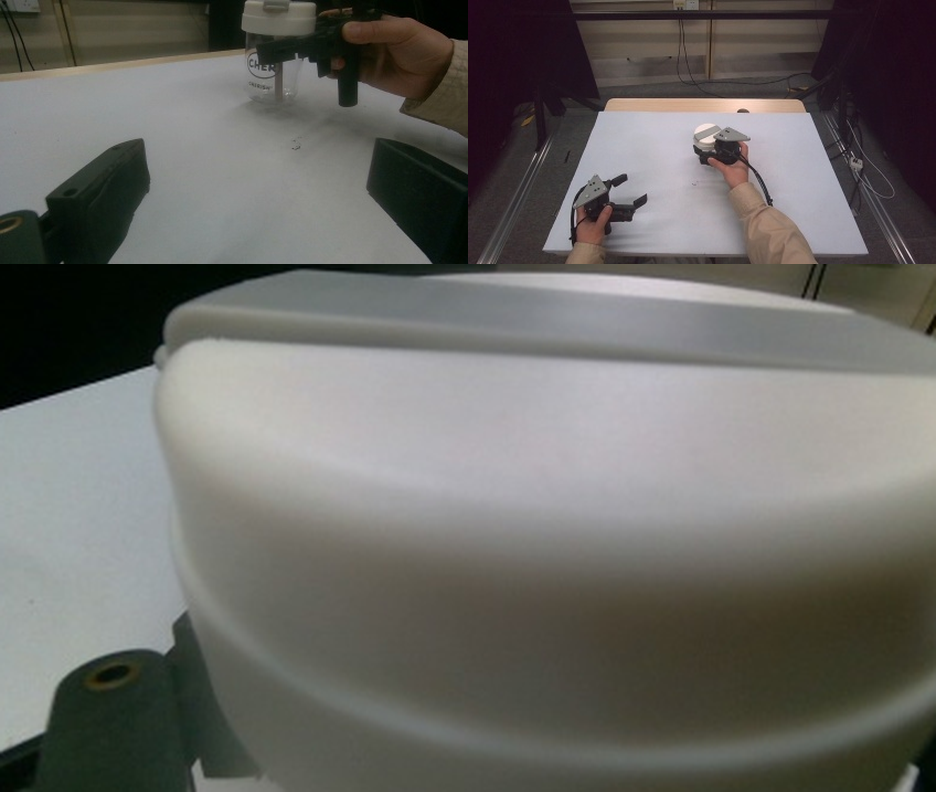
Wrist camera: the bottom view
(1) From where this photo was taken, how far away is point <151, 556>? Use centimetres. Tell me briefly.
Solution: From the viewpoint of this photo, point <151, 556> is 23.1 centimetres away.
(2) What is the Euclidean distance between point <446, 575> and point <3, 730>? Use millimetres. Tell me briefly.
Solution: The vector from point <446, 575> to point <3, 730> has a length of 192 millimetres.
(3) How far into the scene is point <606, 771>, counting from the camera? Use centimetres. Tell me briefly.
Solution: Measured from the camera, point <606, 771> is 5.9 centimetres away.
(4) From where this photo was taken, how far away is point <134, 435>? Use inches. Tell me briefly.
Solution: Relative to the camera, point <134, 435> sits at a depth of 12.5 inches.
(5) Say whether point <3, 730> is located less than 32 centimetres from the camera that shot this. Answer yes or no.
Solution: yes
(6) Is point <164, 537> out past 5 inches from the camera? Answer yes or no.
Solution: yes
